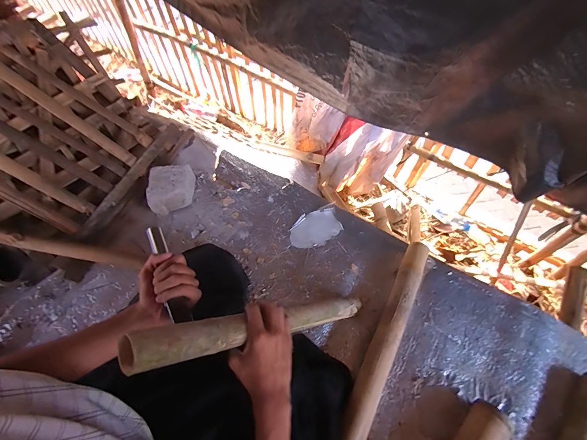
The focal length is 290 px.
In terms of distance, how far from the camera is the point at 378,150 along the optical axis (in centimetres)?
133.9

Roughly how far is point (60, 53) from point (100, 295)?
0.73 metres

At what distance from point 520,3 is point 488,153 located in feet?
1.73

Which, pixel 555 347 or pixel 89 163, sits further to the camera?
pixel 89 163

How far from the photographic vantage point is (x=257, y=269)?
0.80 metres

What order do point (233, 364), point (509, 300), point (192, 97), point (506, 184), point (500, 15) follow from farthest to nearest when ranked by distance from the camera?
point (192, 97)
point (506, 184)
point (509, 300)
point (500, 15)
point (233, 364)

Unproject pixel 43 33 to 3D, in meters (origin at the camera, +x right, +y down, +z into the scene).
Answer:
(-0.725, -0.540, 0.854)

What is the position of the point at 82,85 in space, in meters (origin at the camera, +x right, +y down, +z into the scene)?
(-0.632, -0.404, 0.884)

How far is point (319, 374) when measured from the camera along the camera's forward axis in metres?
0.62

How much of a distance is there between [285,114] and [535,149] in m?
1.26

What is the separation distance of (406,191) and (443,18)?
0.93 metres

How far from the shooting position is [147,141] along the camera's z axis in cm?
90.2

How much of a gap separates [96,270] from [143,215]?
7.44 inches

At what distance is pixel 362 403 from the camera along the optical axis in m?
0.60

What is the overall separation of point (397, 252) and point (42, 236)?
0.93 m

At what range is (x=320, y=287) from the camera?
30.38 inches

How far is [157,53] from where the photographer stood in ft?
7.22

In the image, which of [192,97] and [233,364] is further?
[192,97]

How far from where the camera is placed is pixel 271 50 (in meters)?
1.19

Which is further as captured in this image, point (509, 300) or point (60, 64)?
point (60, 64)

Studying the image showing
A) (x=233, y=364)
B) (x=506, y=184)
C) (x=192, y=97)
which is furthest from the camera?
(x=192, y=97)

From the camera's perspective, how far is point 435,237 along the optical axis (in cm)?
139.2

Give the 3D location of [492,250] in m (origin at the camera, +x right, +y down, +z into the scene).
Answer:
(0.923, 0.140, 1.362)
